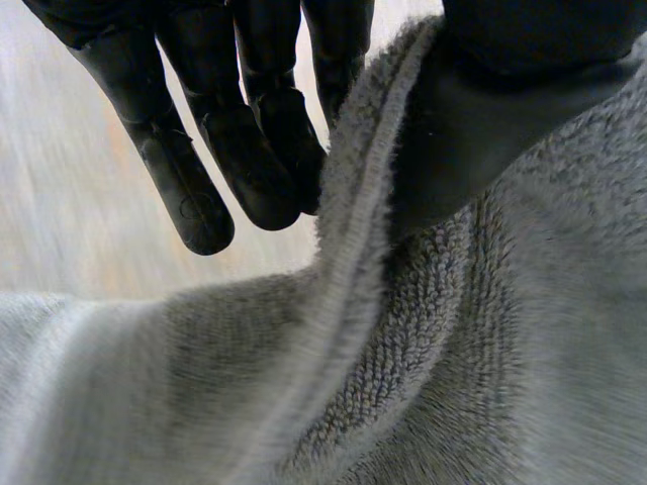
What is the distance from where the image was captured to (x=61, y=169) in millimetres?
517

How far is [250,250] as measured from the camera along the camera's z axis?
558mm

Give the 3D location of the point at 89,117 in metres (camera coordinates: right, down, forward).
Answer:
(-0.319, -0.174, 0.534)

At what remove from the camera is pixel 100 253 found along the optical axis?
51.3cm

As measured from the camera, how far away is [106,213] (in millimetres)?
522

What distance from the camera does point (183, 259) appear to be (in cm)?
53.6

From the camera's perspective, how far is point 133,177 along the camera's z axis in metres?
0.537

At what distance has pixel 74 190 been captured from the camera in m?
0.517

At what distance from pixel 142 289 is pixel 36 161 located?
215 mm

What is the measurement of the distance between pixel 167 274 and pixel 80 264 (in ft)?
0.352

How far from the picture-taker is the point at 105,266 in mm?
512

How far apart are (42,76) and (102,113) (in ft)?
0.291

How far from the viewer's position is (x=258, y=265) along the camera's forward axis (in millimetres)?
558

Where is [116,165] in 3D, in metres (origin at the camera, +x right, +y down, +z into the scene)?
(-0.281, -0.109, 0.534)

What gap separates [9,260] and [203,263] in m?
0.233

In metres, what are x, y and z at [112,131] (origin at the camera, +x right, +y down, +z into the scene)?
(-0.290, -0.156, 0.539)
